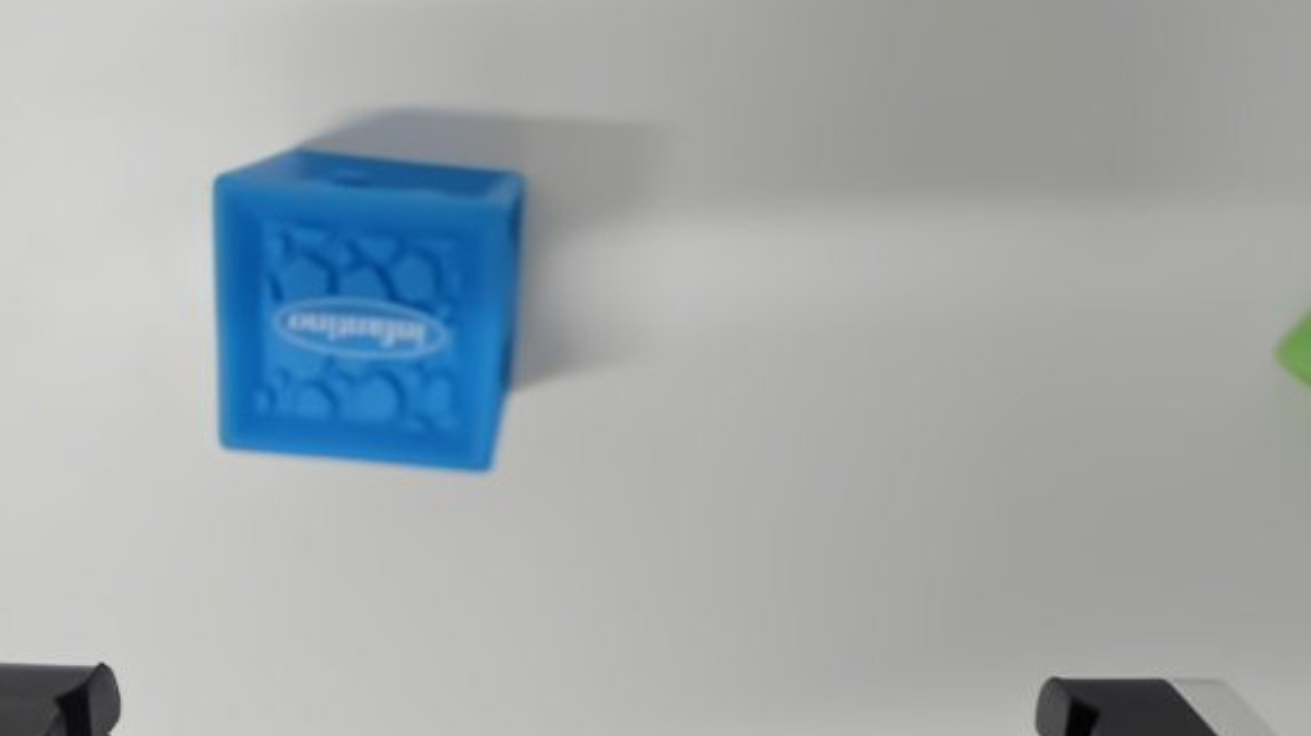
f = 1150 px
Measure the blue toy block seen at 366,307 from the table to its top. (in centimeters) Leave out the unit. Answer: 5.3
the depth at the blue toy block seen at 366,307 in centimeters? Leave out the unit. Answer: 21.9
